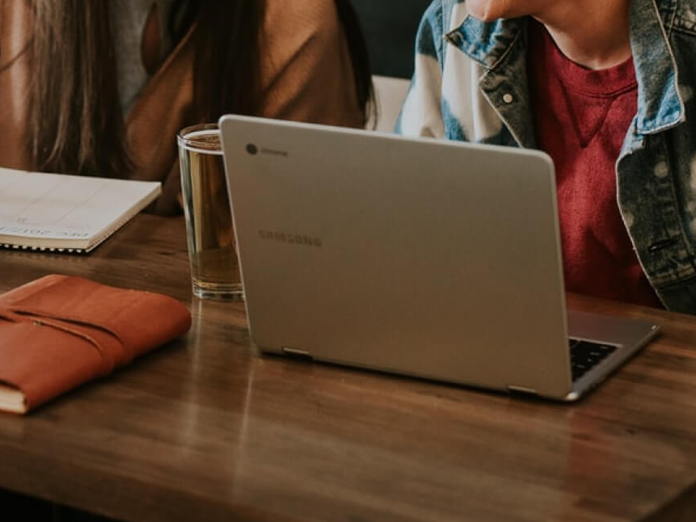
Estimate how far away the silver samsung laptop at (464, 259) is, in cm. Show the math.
Endpoints: (241, 278), (658, 328)
Real size ≈ 35.6 cm
Apparent size = sqrt((658 - 241)^2 + (328 - 278)^2) = 420 px
Focal length ≈ 1520 px
Depth = focal length * real size / apparent size = 1520 * 35.6 / 420 = 128.8 cm
